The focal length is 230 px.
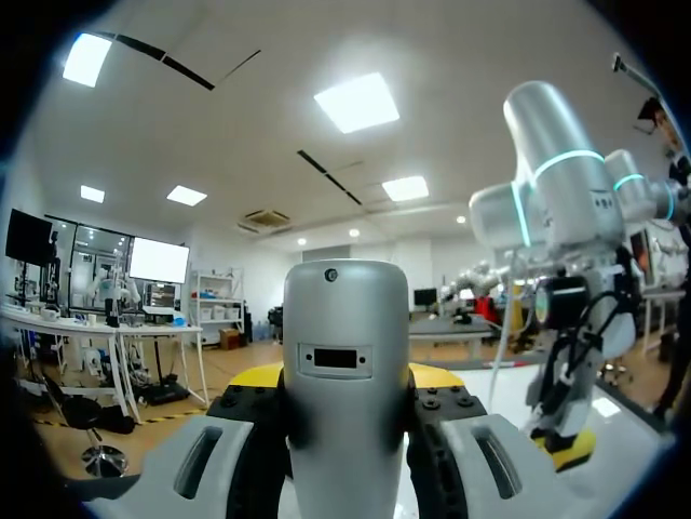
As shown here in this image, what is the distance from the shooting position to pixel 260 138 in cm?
205.1

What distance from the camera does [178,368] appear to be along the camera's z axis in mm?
2248

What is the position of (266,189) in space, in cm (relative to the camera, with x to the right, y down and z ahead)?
(-127.3, -116.9, 313.6)

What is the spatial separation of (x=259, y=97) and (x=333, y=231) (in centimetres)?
353.9

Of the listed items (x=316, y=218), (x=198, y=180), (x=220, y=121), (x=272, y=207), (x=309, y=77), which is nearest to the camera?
(x=309, y=77)

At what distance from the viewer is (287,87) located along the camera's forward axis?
1427mm

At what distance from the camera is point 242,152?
222.6 cm

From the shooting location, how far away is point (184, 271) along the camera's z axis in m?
1.773

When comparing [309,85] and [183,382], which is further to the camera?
[183,382]

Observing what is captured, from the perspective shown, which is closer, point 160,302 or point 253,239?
point 160,302

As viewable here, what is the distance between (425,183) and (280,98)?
7.684 feet

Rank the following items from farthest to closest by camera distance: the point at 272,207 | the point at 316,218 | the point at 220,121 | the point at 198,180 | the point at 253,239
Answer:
the point at 253,239 > the point at 316,218 > the point at 272,207 > the point at 198,180 > the point at 220,121

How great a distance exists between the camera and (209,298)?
377.8 cm

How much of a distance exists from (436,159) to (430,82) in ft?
4.002

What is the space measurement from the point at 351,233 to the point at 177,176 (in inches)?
143.63

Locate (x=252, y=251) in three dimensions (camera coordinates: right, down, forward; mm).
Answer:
(-2351, -386, 5091)

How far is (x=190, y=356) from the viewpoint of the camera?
287.7 centimetres

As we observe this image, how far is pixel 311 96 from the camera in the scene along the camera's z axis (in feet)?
5.163

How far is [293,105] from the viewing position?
1.654 m

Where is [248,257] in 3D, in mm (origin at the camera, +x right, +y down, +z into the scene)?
(-2392, -229, 4998)

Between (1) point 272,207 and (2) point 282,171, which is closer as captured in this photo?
(2) point 282,171

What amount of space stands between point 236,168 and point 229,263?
267.7 cm

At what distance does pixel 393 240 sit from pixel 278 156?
338.1 cm
